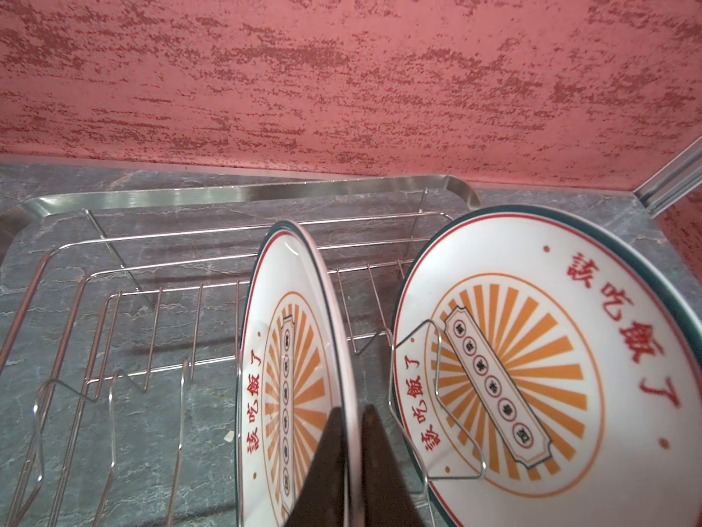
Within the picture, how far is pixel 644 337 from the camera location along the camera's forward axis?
0.115 metres

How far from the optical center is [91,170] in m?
0.333

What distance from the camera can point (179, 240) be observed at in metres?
0.302

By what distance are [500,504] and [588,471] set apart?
2.16 inches

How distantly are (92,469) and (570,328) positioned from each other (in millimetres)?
307

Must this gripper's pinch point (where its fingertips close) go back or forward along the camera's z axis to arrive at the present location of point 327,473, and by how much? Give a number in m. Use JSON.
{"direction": "back", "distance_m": 0.026}

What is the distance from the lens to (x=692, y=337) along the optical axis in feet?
0.327

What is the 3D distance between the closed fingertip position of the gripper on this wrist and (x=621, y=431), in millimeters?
116

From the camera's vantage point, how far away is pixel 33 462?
0.655 feet

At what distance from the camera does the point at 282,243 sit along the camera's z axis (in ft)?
0.522

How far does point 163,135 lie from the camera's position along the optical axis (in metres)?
0.344

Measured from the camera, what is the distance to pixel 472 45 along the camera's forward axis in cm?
28.0

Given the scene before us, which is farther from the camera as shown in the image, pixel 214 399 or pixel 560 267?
pixel 214 399

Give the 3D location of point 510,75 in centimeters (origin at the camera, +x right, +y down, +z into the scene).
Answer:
(16.7, -18.4, 30.5)

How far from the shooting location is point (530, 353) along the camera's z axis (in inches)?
6.24

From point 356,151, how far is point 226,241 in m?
0.189

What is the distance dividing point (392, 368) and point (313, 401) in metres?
0.126

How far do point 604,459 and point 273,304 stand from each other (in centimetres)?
17.0

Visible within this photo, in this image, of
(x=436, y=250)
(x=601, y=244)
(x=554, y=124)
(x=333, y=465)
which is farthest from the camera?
(x=554, y=124)

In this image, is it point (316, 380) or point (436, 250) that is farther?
point (436, 250)

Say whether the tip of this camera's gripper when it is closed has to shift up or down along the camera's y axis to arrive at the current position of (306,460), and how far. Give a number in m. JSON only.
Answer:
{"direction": "down", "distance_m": 0.032}

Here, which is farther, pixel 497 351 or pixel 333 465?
pixel 497 351

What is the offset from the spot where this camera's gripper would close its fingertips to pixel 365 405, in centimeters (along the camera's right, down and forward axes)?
(1.3, 6.0, 15.0)

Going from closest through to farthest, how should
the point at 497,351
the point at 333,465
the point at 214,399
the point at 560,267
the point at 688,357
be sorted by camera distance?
1. the point at 333,465
2. the point at 688,357
3. the point at 560,267
4. the point at 497,351
5. the point at 214,399

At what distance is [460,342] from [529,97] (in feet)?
0.935

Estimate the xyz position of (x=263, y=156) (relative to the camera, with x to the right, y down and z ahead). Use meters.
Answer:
(-0.113, -0.129, 0.375)

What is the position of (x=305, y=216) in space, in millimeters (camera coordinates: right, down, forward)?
(-52, -51, 338)
